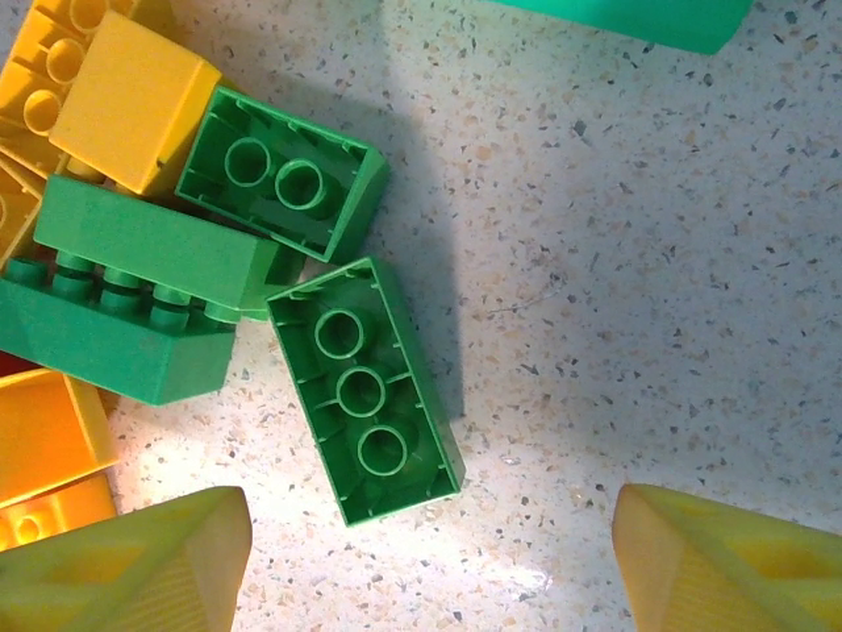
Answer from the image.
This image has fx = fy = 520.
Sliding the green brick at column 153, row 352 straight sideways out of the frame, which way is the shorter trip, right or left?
left

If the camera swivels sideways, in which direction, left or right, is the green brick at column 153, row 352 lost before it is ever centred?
right

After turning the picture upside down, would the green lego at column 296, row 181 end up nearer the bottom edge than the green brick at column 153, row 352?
yes

